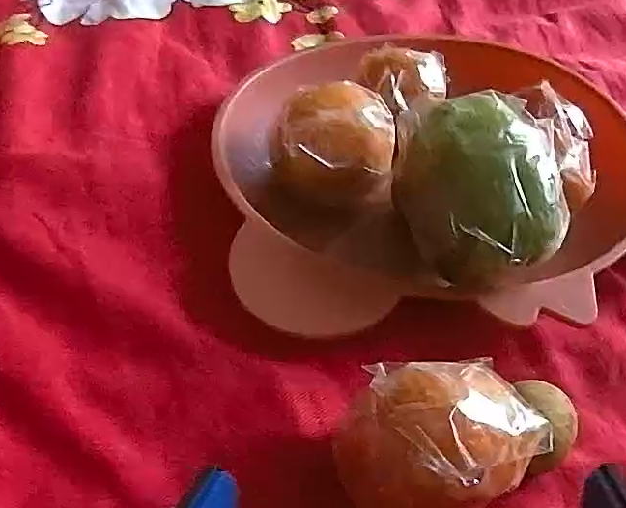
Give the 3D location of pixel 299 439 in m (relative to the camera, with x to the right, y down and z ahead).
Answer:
(-0.004, 0.044, 0.138)

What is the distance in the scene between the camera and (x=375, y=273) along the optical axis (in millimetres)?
154

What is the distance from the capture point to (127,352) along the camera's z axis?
0.495 ft

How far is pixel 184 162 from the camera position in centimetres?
19.9

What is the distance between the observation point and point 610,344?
0.159 metres

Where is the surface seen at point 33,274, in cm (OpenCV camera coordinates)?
(-8.4, 0.4, 16.3)

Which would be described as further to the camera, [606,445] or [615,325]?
[615,325]

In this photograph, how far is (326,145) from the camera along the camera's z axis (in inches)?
6.82

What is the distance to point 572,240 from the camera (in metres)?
0.178

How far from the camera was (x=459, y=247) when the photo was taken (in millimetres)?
143

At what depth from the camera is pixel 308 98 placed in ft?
0.590

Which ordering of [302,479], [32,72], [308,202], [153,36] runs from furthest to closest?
[153,36] → [32,72] → [308,202] → [302,479]

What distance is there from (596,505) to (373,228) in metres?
0.107

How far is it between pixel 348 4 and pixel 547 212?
185 millimetres

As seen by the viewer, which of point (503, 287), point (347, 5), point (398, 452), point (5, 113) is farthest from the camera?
point (347, 5)

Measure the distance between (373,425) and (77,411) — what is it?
77 mm

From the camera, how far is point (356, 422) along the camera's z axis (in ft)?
0.385

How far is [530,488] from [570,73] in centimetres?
17.4

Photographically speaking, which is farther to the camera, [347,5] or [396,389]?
[347,5]

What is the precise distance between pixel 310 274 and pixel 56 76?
0.152m

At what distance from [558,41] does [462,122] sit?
0.177 metres

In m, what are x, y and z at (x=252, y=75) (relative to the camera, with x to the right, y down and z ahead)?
(-0.024, -0.066, 0.214)
